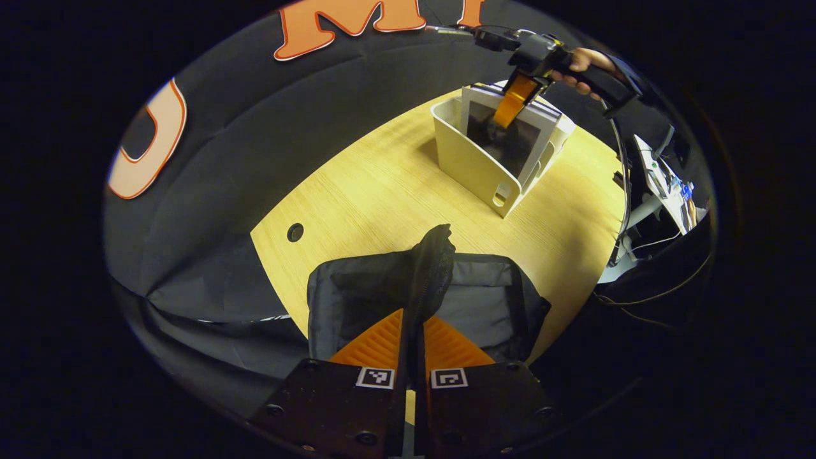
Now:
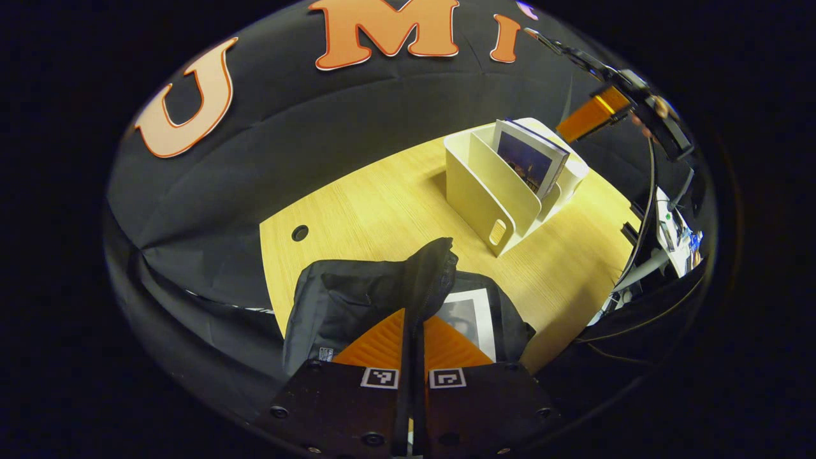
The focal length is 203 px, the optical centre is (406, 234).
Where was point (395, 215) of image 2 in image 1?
[391, 193]
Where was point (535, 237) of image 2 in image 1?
[535, 193]
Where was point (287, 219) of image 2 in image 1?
[278, 220]
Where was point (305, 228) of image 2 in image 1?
[299, 226]
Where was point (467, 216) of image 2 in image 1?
[466, 182]
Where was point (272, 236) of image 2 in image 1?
[267, 242]
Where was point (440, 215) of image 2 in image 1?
[438, 185]
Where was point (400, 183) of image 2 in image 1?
[388, 159]
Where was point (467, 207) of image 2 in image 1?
[465, 174]
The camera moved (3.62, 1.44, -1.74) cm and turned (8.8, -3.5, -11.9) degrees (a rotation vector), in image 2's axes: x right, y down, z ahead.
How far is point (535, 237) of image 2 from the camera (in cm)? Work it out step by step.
In image 1: (535, 193)
Lens distortion: too large to triangulate
Estimated depth: about 42.0 cm
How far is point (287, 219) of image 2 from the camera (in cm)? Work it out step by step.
In image 1: (278, 220)
Lens distortion: too large to triangulate
Estimated depth: about 55.1 cm
